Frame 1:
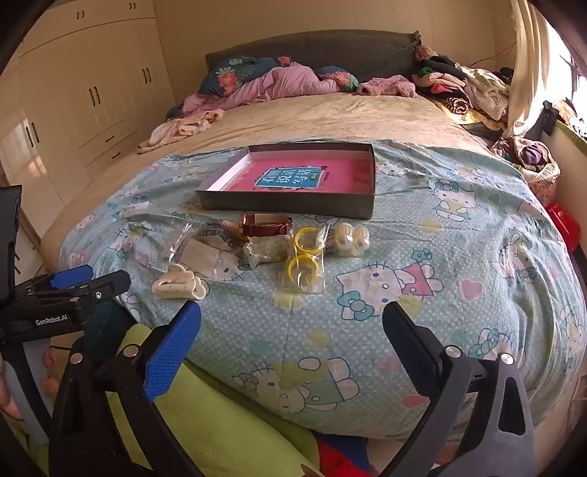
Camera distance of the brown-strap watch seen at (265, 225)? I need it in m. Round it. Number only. 0.29
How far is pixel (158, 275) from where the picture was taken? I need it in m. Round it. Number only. 0.30
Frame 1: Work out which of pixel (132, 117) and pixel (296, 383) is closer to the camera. pixel (296, 383)
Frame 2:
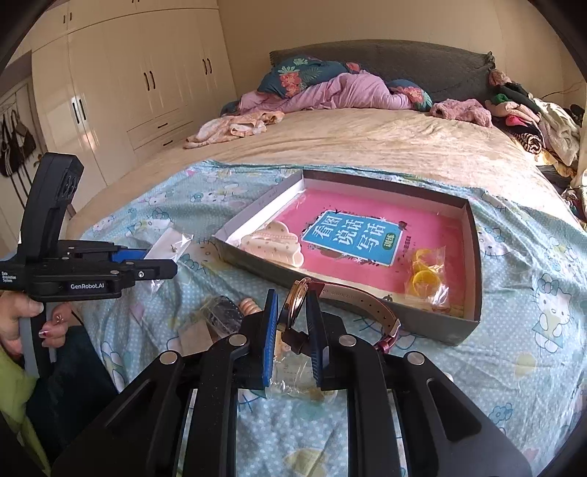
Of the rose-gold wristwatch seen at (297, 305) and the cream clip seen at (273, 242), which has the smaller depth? rose-gold wristwatch
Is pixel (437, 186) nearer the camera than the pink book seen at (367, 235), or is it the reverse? pink book seen at (367, 235)
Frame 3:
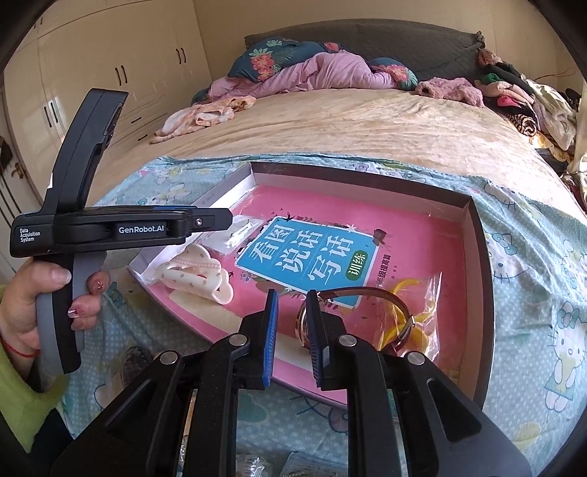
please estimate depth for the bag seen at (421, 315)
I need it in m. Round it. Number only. 0.13
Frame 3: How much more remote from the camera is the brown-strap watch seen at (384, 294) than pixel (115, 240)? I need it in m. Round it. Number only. 0.04
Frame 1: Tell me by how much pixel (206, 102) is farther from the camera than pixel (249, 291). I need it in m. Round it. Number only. 1.06
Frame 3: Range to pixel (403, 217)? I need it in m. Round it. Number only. 0.23
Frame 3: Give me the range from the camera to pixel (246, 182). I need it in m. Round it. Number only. 0.32
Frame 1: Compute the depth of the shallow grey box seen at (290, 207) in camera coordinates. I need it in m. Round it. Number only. 0.34
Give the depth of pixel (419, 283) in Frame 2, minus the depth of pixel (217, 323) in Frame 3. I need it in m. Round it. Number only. 0.03
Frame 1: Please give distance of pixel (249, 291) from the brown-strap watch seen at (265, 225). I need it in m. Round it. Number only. 0.09
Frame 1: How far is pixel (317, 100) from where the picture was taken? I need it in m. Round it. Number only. 1.14
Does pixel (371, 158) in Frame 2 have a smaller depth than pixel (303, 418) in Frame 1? no
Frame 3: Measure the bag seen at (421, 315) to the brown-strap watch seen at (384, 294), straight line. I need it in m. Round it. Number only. 0.03
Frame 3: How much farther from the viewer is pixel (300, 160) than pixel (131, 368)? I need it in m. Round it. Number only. 0.23
